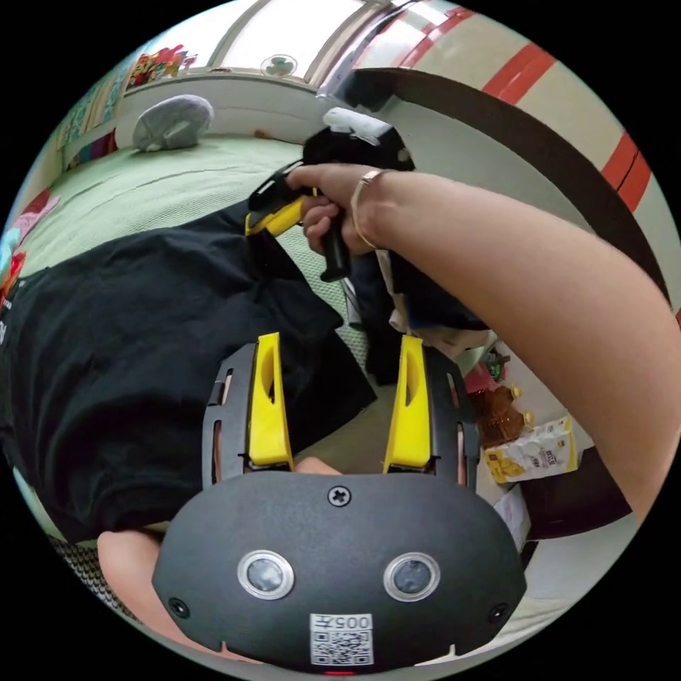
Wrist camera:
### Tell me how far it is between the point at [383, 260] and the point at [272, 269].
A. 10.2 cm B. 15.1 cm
B

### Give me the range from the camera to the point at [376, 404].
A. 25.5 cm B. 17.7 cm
A

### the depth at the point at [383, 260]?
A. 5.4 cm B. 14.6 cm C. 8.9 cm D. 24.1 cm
D

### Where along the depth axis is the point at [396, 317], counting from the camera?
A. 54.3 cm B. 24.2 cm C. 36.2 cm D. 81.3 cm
B

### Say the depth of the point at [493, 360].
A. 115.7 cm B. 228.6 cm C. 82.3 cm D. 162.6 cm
C

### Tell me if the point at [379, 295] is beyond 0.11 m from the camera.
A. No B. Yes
B

